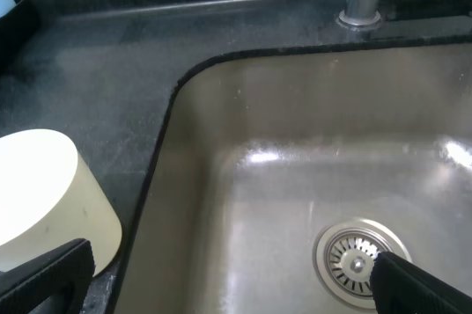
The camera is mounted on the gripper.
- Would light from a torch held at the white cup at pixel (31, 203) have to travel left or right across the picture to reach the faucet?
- right
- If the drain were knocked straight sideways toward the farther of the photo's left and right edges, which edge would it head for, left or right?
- left
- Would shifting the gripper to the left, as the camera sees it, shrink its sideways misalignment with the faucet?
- no
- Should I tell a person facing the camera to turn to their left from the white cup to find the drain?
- yes
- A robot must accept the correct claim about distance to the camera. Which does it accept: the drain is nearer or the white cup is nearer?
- the white cup is nearer
